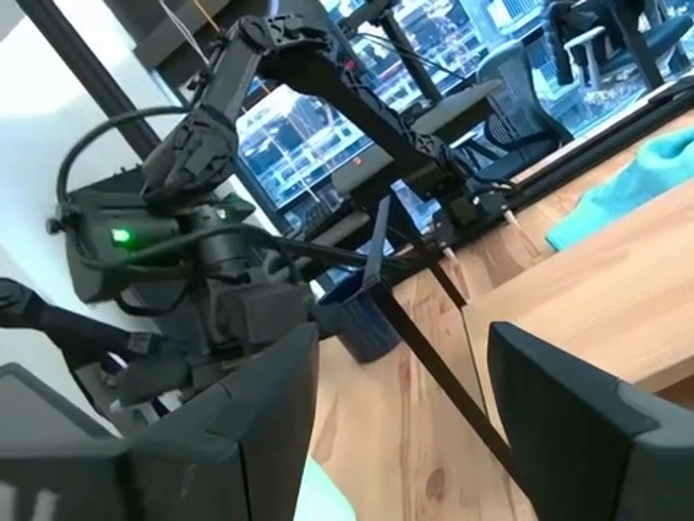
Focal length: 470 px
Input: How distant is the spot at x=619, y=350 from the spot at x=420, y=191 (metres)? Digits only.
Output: 0.48
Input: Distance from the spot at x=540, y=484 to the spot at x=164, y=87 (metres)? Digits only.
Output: 4.15
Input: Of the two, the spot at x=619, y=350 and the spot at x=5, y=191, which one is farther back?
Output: spot at x=5, y=191
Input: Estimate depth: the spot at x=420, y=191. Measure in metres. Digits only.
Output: 0.73
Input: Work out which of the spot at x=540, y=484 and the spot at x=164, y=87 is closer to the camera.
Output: spot at x=540, y=484
